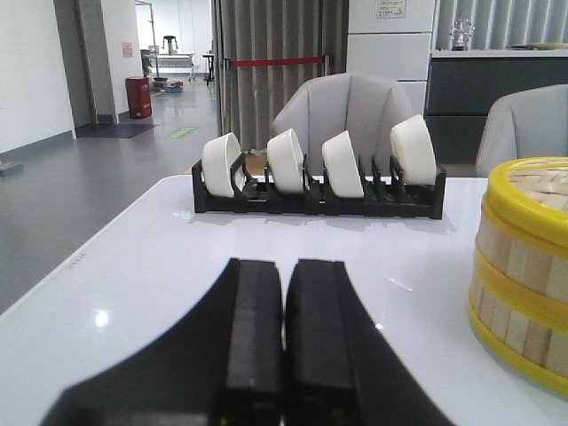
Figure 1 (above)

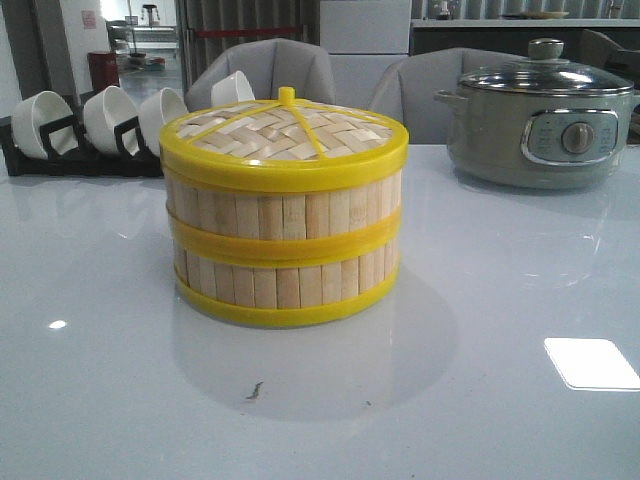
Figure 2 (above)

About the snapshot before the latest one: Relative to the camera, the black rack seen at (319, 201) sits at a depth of 0.712 metres.
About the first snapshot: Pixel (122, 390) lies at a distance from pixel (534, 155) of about 1.144 metres.
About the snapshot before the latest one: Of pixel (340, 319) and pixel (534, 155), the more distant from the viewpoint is pixel (534, 155).
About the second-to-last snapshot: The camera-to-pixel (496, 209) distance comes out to 0.383 metres.
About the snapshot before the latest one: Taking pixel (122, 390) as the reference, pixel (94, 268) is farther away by 0.491 metres.
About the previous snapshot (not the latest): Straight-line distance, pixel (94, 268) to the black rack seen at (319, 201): 0.347 metres.
